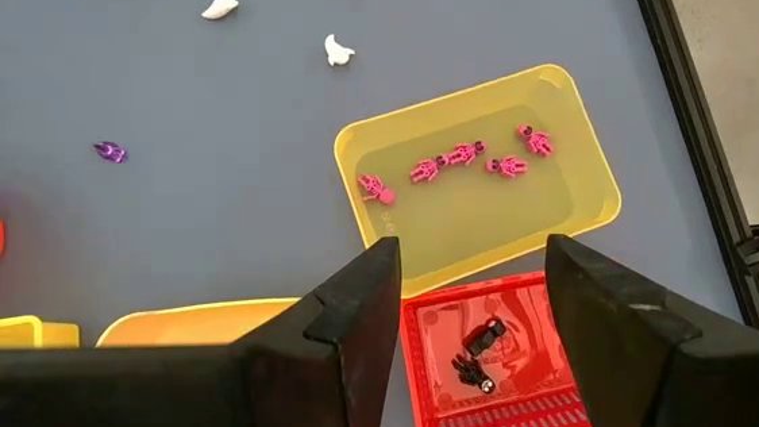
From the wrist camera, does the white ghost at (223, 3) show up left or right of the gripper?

Left

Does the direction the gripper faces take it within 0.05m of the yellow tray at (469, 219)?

No

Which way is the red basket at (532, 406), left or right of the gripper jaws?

Right

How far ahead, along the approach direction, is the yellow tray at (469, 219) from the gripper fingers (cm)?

Approximately 24.1cm

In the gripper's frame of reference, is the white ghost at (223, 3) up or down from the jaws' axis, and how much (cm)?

Up 7.3cm

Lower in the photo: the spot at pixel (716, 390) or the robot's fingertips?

The spot at pixel (716, 390)

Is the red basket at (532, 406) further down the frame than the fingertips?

Yes

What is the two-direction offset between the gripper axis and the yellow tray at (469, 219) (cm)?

Right 2.2cm, down 9.7cm

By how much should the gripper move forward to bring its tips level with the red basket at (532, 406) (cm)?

Approximately 16.2cm

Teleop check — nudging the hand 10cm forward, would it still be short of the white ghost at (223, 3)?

Yes

